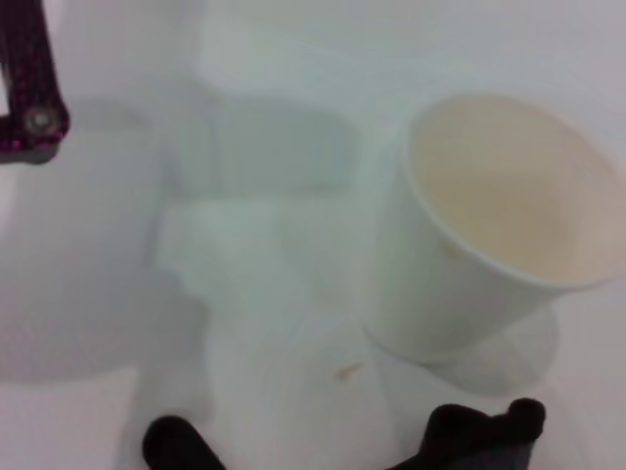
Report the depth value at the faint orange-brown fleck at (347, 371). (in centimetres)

Somewhere near 24.1 centimeters.

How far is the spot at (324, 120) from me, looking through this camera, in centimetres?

Close to 31.0 centimeters.

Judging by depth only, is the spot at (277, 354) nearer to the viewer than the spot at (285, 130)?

yep

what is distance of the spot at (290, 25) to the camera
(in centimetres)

34.1 centimeters.

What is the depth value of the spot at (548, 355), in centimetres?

Its depth is about 27.3 centimeters.

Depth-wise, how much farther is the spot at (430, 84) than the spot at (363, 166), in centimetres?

My estimate is 4.8 centimeters.

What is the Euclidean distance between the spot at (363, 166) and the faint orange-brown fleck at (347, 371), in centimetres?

I get 10.9 centimeters.

